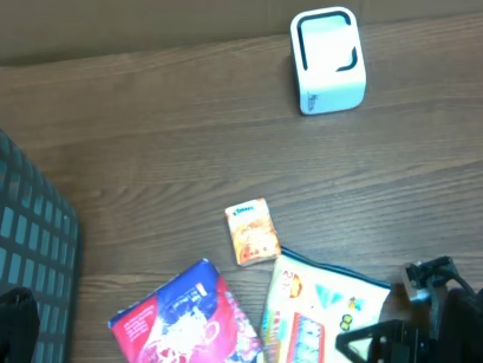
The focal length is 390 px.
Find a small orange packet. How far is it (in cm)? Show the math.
Pixel: (249, 220)
Endpoints: (246, 202), (260, 260)
Size in pixels = √((260 − 246)² + (260 − 202)²) = 60 px
Physical size ≈ 7.2 cm
Distance from the camera = focal length × physical size ÷ size in pixels = 390 × 7.2 ÷ 60 = 46.8 cm
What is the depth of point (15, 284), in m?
0.340
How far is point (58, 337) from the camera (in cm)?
41.7
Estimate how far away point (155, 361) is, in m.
0.392
